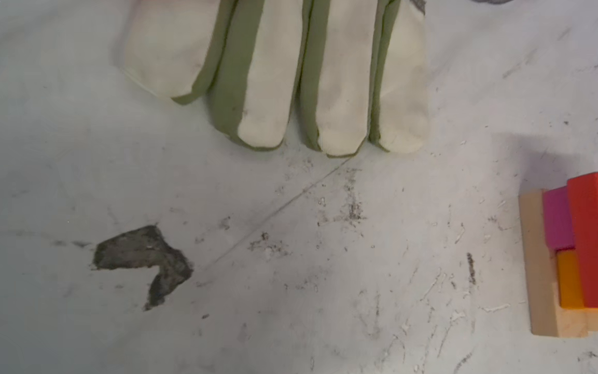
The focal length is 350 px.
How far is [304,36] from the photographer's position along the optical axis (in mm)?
168

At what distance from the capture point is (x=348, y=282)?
0.500 feet

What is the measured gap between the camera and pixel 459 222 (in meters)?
0.18

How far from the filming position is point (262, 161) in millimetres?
154

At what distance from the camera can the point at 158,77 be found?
0.453 feet

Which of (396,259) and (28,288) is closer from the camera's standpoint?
(28,288)

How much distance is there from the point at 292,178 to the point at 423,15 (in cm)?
11.8

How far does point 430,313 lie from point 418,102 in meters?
0.10

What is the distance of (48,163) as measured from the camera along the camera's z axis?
127mm

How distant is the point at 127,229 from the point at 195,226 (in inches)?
0.91

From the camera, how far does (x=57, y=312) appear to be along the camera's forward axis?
116mm

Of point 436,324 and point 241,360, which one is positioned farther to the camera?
point 436,324

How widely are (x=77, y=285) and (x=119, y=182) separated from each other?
36mm

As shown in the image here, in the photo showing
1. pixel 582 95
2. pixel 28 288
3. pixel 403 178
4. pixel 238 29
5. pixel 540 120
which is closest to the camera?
pixel 28 288

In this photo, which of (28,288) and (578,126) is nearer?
(28,288)

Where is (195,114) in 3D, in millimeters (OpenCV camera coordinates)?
(-42, -27, 149)

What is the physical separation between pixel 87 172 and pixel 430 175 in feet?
0.51

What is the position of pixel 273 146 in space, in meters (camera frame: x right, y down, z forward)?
(-0.010, -0.015, 0.148)

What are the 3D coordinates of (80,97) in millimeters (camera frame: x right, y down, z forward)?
(-80, -30, 136)

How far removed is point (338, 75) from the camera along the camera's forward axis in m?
0.16

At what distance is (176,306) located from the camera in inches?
5.02

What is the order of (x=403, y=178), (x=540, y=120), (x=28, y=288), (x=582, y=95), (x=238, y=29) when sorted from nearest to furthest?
(x=28, y=288)
(x=238, y=29)
(x=403, y=178)
(x=540, y=120)
(x=582, y=95)

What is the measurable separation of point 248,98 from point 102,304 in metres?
0.09
